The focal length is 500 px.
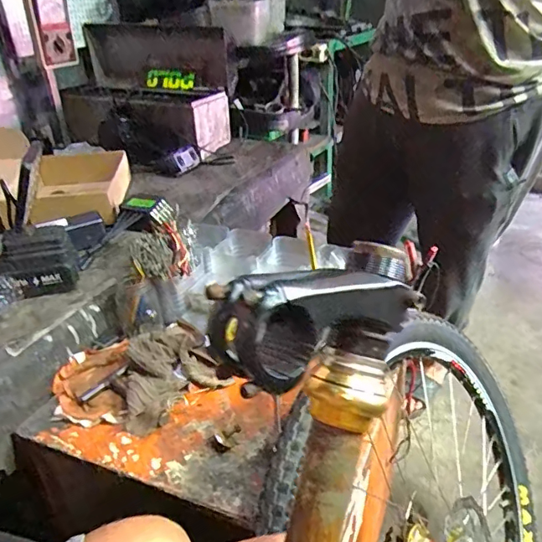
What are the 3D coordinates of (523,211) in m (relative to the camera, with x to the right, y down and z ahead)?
(1.206, -0.284, 2.312)

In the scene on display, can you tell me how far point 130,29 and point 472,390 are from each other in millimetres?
1373

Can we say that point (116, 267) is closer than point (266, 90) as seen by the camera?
Yes

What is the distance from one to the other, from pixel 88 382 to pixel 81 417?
7.6 cm

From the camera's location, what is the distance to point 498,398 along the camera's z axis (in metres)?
0.851

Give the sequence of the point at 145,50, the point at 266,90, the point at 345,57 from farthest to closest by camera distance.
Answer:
the point at 345,57 → the point at 266,90 → the point at 145,50

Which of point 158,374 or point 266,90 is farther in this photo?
point 266,90

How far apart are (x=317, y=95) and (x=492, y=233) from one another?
1.299 metres

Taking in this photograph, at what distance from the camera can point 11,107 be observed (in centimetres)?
133.0

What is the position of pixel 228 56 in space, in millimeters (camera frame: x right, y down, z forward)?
(-124, -631, 1476)

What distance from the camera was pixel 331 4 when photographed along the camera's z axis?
207.7 centimetres

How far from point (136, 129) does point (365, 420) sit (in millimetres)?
1284

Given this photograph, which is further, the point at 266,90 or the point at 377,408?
the point at 266,90

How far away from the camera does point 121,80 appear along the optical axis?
1.602 meters

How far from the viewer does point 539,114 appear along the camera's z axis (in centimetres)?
79.2

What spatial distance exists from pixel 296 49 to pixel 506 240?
1202mm

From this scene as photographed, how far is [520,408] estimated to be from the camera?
123.6 centimetres

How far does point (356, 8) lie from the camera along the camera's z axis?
2.082 metres

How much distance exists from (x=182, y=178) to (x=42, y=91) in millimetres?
559

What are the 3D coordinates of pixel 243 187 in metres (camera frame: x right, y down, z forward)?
(-0.064, -0.200, 1.197)

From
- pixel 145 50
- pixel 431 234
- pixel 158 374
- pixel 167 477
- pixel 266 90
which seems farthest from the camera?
pixel 266 90

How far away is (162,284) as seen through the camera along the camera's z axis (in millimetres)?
801

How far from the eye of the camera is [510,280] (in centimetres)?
179.0
